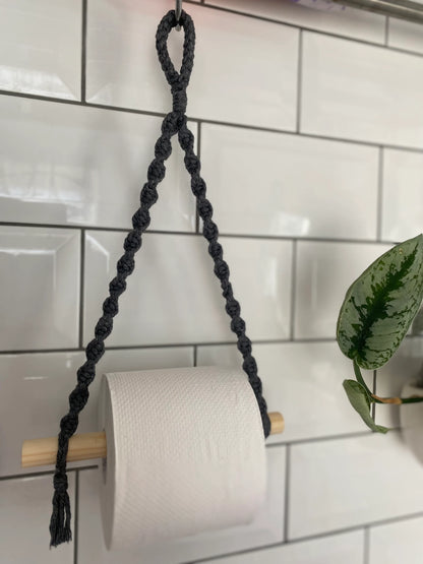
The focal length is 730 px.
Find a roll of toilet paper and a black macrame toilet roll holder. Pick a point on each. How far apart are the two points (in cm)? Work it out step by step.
Roll of toilet paper: at (178, 454), depth: about 42.3 cm
Black macrame toilet roll holder: at (128, 266), depth: about 44.6 cm
Gap in the image plane: about 11.4 cm
Depth gap = 44.6 - 42.3 = 2.3 cm
Distance = sqrt(gap in the image plane^2 + depth gap^2) = sqrt(11.4^2 + 2.3^2) = 11.6 cm
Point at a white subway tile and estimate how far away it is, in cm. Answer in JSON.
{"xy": [186, 545], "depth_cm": 51.0}
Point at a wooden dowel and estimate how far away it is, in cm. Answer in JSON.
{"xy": [88, 445], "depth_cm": 43.2}
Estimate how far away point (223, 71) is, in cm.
50.9
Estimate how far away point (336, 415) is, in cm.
55.5
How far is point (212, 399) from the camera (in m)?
0.44
